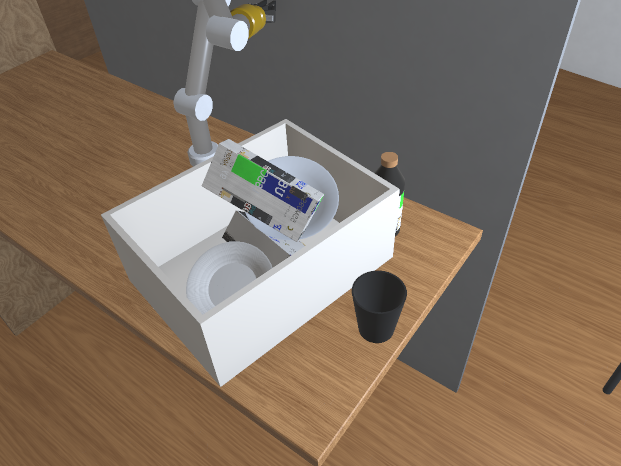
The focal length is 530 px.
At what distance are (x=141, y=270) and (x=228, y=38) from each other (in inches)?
18.42

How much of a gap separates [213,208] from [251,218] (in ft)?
0.460

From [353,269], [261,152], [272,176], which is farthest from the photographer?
[261,152]

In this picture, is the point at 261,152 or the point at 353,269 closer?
the point at 353,269

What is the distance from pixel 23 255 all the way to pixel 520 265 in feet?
6.270

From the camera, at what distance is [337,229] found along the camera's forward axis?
83.7 cm

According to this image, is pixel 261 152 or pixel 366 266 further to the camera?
pixel 261 152

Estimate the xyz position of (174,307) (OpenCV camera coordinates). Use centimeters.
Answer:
(-20.4, 11.2, 80.1)

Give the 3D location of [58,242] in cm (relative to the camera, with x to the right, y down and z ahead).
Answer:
(-51.2, 1.9, 108.4)

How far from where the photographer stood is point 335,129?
4.574 ft

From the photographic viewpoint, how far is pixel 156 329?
923 mm

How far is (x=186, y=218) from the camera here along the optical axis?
100.5 centimetres

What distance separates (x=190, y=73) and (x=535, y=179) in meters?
1.965

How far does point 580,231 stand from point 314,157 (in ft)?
5.660

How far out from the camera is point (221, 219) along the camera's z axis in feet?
3.517

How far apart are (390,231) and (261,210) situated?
0.238 meters

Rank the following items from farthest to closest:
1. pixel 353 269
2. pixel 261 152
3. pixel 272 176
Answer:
pixel 261 152
pixel 353 269
pixel 272 176

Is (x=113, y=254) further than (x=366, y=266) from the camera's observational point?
Yes

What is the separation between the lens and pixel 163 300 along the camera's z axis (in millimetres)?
841

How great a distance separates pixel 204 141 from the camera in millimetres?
1195

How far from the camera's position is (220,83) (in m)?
1.570

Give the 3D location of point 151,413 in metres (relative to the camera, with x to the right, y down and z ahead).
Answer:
(-0.535, 0.607, 1.794)

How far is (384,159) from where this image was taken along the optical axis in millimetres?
943
